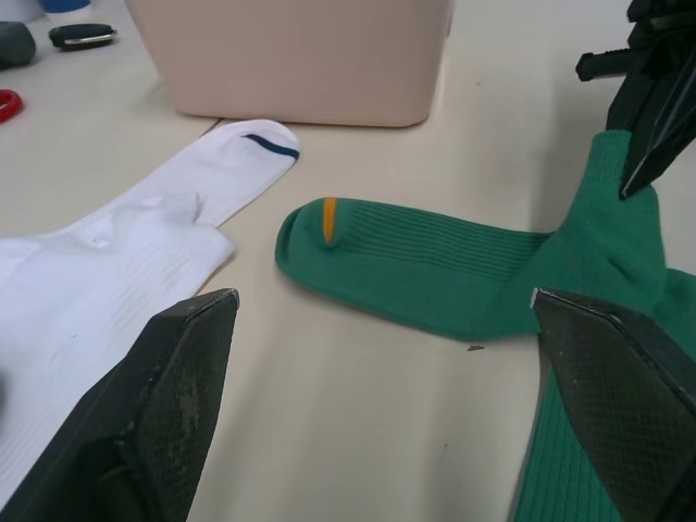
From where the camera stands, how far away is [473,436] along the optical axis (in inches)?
6.32

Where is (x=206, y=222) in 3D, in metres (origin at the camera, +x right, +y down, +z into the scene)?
(-0.088, -0.023, 0.263)

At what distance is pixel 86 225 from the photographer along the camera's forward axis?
0.863ft

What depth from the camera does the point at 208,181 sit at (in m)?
0.293

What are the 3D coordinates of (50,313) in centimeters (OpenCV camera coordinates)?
(-15.4, 2.8, 21.9)

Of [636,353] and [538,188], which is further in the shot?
[538,188]

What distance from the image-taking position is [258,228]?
0.837 feet

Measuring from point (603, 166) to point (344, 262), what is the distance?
126 millimetres

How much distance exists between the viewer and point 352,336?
0.646 feet

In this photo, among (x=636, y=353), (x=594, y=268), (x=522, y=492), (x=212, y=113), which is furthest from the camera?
(x=212, y=113)

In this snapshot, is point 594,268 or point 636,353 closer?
point 636,353

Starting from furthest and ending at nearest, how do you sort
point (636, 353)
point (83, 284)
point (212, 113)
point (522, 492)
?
point (212, 113), point (83, 284), point (522, 492), point (636, 353)

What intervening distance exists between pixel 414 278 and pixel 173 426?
0.525 feet

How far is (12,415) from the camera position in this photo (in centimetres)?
18.2

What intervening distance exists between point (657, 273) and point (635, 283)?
11 millimetres

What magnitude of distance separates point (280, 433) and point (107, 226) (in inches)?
6.84

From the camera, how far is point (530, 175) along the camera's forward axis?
0.266 metres

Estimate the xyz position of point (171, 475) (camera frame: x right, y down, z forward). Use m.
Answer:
(-0.026, 0.032, 0.063)

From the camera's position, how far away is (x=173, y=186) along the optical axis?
0.291m

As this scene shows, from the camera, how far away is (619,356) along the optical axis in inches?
2.74

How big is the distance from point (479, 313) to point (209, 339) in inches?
5.53

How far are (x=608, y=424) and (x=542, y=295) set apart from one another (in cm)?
3.3

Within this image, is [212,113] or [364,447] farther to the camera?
[212,113]
